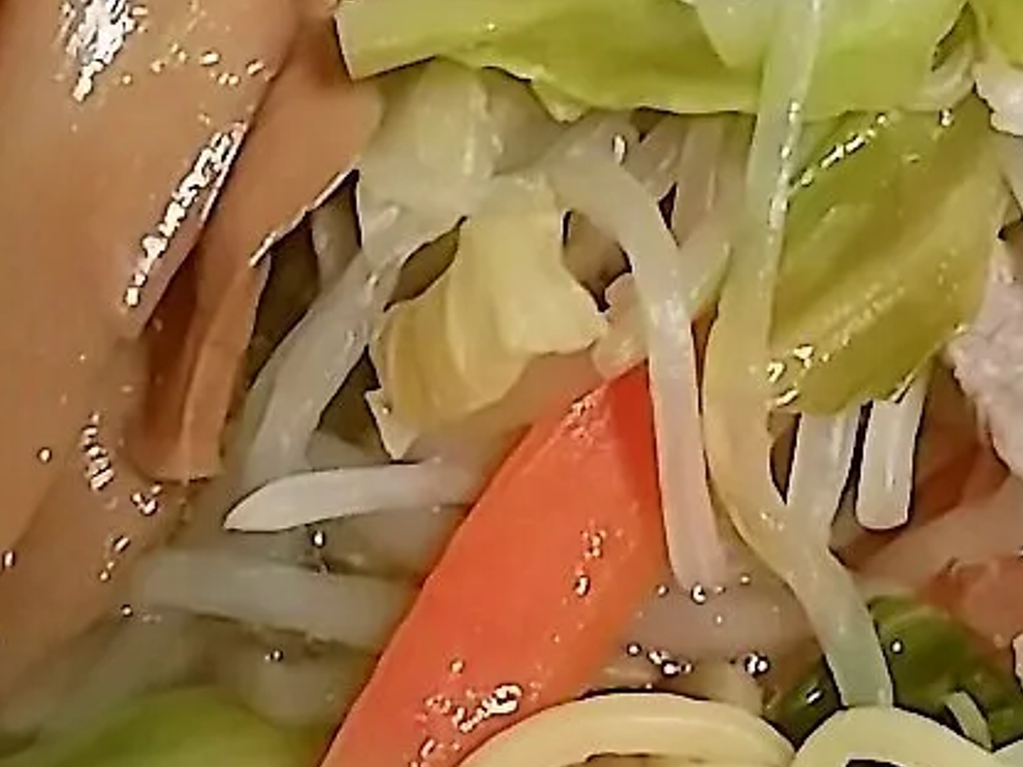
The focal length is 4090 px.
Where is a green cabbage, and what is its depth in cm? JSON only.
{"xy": [640, 30], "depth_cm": 31.3}
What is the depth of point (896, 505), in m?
0.319
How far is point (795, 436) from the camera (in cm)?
31.6
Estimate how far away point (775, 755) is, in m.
0.311
